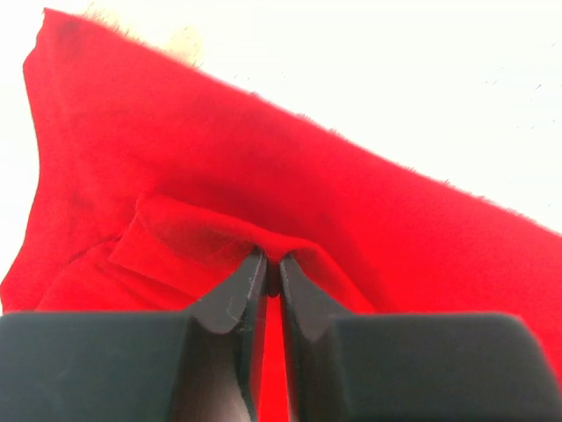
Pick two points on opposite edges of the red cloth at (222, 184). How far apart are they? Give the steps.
Physical span ≈ 26.8 cm
Opposite edges: (40, 162), (532, 223)
Span in pixels = sqrt((532 - 40)^2 + (223 - 162)^2) = 496 px
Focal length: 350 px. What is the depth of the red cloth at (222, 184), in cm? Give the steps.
Depth = focal length * physical span / span in pixels = 350 * 26.8 / 496 = 18.9 cm
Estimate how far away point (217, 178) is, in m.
0.177
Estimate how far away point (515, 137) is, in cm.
16.9
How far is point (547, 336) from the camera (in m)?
0.177
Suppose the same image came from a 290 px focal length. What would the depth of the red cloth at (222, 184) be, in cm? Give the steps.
Depth = focal length * physical span / span in pixels = 290 * 26.8 / 496 = 15.7 cm
